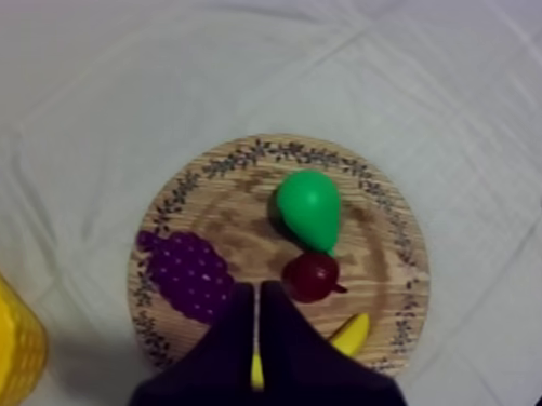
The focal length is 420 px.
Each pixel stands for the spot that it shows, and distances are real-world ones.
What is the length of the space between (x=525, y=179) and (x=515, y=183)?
20mm

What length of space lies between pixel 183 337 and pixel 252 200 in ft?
0.55

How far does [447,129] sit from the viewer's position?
1.669ft

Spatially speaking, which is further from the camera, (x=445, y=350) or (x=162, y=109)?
(x=162, y=109)

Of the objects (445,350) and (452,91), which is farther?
(452,91)

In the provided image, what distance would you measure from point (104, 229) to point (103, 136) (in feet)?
0.39

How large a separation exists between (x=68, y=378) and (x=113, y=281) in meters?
0.13

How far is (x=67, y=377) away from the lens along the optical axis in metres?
0.40

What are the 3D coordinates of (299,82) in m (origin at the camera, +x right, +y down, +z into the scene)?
(0.037, -0.153, 0.515)

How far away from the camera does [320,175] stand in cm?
41.9

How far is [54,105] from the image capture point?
1.610ft

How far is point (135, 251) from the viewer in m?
0.43

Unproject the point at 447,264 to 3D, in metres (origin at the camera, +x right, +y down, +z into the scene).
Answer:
(0.208, 0.071, 0.457)

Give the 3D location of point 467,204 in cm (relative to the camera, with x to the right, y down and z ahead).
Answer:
(24.5, 0.2, 48.0)

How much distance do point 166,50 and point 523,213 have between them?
1.713 feet

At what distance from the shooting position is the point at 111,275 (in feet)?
1.43

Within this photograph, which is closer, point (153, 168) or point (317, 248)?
point (317, 248)

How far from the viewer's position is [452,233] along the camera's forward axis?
18.43 inches

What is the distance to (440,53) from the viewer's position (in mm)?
545

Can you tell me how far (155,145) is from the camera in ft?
1.58

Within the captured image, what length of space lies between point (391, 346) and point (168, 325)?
23.8cm

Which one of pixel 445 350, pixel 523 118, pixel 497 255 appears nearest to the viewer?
pixel 445 350

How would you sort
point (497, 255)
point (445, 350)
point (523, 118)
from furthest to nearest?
1. point (523, 118)
2. point (497, 255)
3. point (445, 350)
